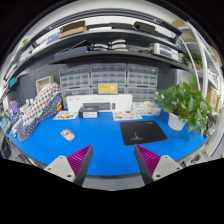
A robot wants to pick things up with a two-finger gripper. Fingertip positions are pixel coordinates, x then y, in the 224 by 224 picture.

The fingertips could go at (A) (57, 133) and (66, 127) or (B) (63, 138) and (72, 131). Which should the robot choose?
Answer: B

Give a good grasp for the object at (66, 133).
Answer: [[63, 138], [72, 132]]

